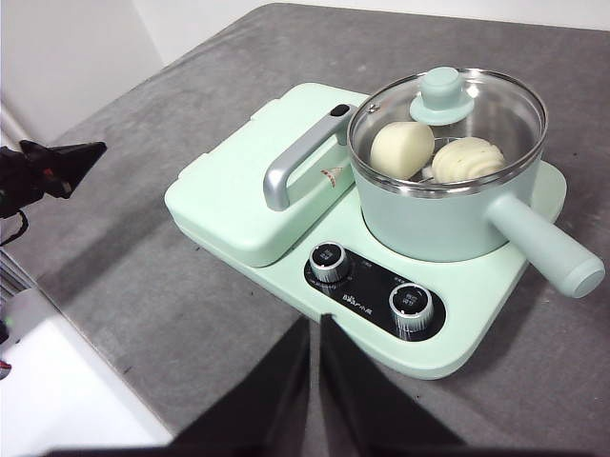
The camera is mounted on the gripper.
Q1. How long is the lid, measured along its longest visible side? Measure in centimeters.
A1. Around 16 cm.

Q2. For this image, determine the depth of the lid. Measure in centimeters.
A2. Around 34 cm.

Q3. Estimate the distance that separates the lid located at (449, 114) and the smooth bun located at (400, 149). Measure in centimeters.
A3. Around 6 cm.

